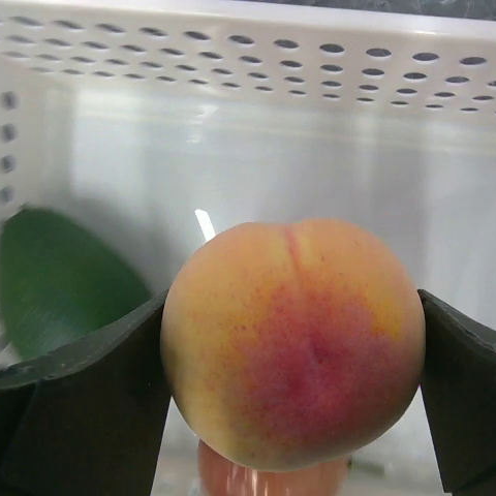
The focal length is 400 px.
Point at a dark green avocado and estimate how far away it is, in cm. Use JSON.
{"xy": [59, 284], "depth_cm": 16.6}
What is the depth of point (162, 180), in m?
0.209
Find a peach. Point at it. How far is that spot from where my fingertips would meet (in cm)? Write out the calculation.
Where the fingertips would meet: pixel (296, 295), depth ≈ 14.9 cm
Peach: pixel (293, 341), depth ≈ 9.3 cm
Forward = object depth - fingertip depth = 9.3 - 14.9 = -5.6 cm
Right of the fingertips ≈ 0.0 cm
Down from the fingertips ≈ 0.4 cm
Distance = √(forward² + right² + down²) = √((-5.6)² + 0.0² + 0.4²) = 5.6 cm
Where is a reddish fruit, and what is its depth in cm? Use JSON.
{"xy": [271, 481], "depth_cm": 16.3}
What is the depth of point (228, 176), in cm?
20.6
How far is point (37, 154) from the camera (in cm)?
20.5
